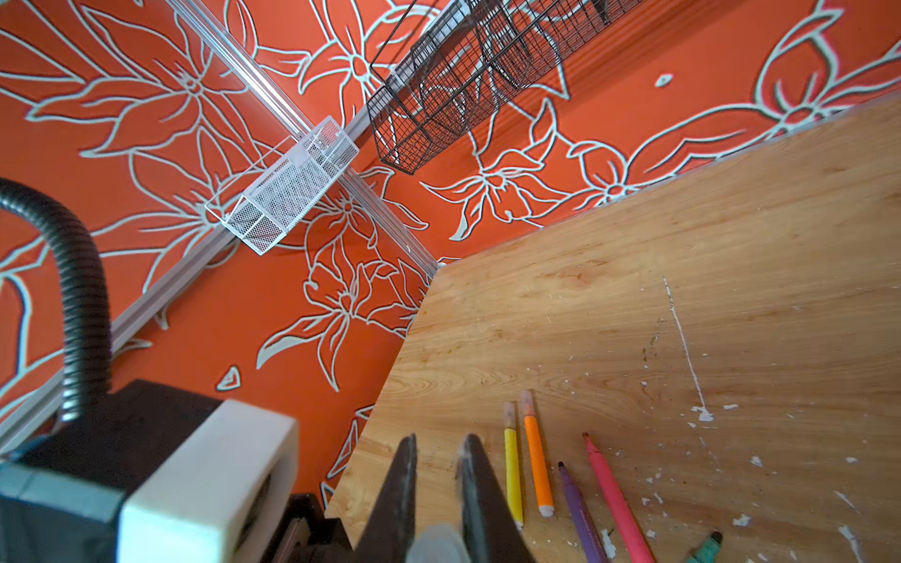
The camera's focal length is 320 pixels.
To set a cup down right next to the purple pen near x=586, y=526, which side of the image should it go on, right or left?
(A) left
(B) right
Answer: B
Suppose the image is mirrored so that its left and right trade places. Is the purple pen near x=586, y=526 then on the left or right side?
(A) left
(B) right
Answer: A
